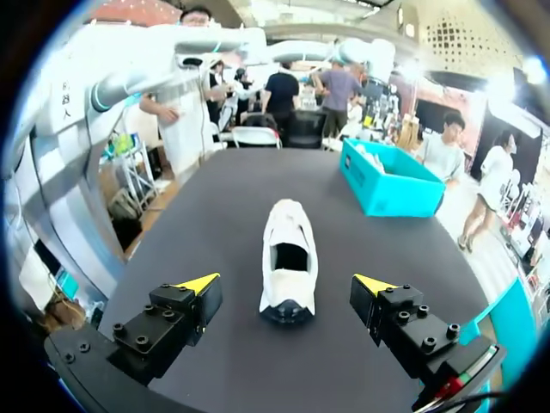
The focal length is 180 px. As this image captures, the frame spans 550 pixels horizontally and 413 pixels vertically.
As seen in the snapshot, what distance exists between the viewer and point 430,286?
300mm

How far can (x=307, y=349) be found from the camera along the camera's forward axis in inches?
8.87

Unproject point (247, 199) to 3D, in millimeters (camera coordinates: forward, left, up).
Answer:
(559, 126, 39)

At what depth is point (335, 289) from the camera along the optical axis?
1.050ft

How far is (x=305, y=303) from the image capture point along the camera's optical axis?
0.786 feet

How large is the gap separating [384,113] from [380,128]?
46.4 cm

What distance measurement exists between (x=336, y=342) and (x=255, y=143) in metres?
1.533

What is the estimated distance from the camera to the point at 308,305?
26.6 centimetres

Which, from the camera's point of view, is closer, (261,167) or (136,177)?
(261,167)

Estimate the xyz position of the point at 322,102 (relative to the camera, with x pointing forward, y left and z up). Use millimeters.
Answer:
(2467, -567, 1727)

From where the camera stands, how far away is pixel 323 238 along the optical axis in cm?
43.4

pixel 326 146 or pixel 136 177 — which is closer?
pixel 136 177

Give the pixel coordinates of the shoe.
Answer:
(289, 257)

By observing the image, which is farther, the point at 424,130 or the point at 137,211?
the point at 424,130

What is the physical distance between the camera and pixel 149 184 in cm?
176.1

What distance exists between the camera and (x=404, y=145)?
4214 millimetres

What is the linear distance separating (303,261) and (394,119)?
15.317 feet

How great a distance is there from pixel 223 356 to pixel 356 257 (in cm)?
34.0
